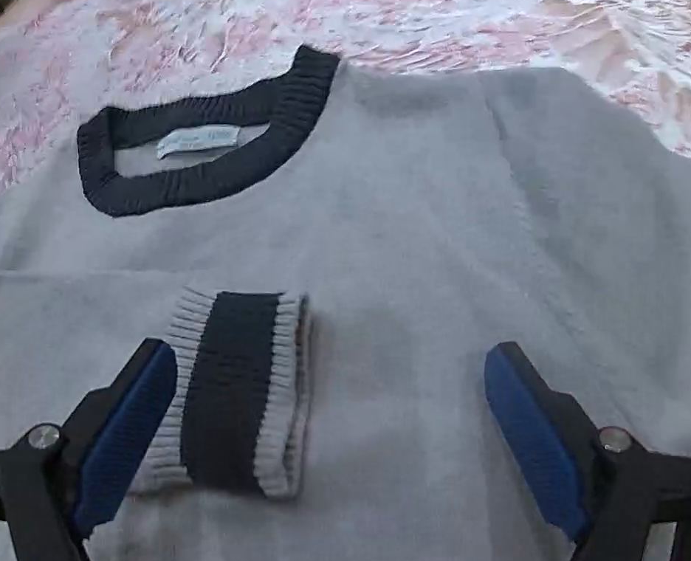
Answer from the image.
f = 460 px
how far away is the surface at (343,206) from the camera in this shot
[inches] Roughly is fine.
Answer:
6 inches
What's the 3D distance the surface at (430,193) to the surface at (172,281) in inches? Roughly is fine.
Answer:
4 inches
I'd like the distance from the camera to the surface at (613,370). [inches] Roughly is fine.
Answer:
4 inches
